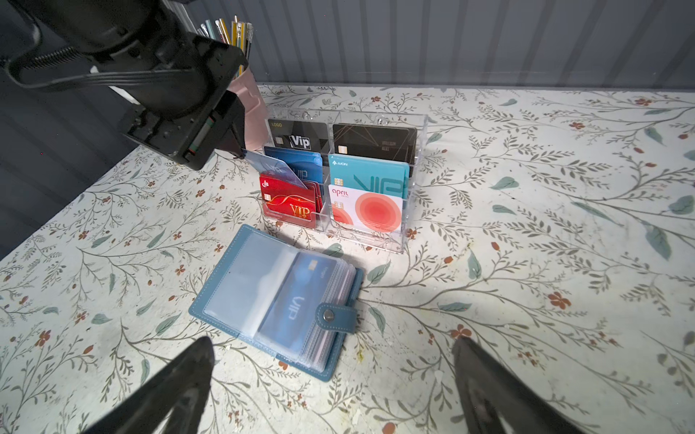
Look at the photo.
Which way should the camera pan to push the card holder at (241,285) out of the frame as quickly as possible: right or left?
Right
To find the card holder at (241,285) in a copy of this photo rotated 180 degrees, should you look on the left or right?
Right
